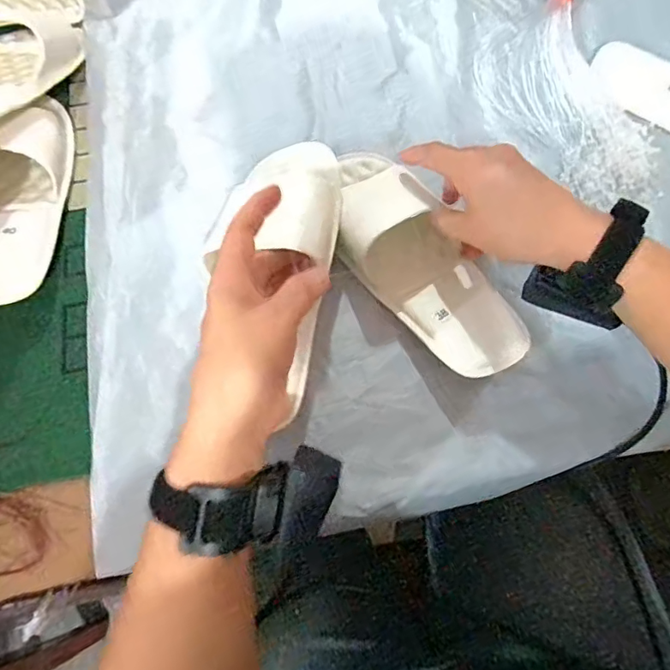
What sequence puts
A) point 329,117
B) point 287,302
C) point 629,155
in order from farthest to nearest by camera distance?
point 329,117 → point 629,155 → point 287,302

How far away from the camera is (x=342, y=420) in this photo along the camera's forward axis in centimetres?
39.2

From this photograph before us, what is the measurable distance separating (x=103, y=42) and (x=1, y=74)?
4.07 inches

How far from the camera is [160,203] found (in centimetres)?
46.7

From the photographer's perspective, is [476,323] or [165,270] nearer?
[476,323]

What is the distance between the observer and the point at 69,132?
19.35 inches

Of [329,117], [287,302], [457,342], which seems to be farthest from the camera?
[329,117]

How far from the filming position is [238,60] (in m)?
0.531

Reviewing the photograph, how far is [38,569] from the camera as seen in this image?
14.46 inches

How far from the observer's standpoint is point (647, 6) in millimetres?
584

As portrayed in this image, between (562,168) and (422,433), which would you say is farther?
(562,168)

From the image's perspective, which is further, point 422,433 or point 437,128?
point 437,128

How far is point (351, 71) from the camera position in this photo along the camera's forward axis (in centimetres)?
51.9

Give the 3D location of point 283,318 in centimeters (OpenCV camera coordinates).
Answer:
(-2.7, -0.9, 27.7)

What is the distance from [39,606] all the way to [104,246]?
1.254 feet

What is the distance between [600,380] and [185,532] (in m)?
0.315

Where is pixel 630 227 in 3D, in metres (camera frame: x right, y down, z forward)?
(0.184, -0.067, 0.306)

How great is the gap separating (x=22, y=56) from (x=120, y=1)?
0.120 metres

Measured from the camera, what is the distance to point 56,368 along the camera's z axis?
16.59 inches

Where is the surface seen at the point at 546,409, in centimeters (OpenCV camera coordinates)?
(16.1, 5.7, 38.4)

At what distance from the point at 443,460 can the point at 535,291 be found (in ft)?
0.466

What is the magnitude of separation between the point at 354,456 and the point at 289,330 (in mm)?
146

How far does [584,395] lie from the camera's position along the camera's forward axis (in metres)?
0.389
